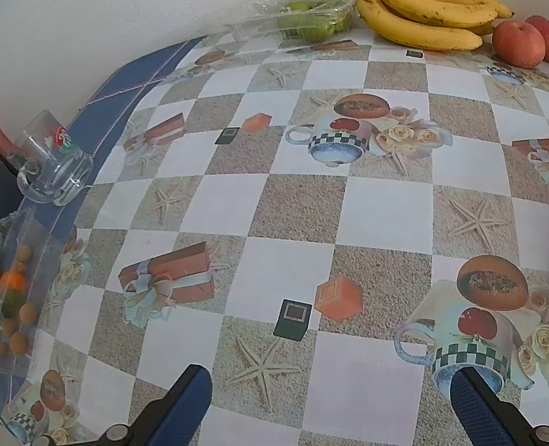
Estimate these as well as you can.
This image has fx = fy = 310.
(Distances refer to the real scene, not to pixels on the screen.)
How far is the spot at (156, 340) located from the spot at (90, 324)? roughly 0.088 m
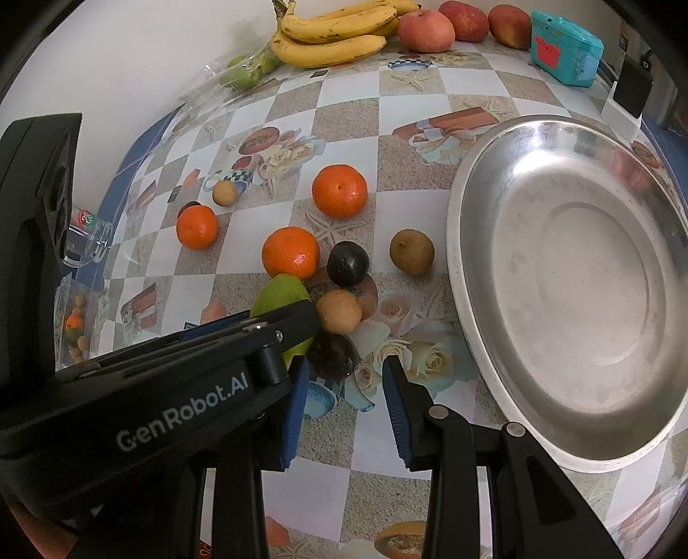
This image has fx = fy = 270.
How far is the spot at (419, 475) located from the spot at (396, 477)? roughly 0.014 m
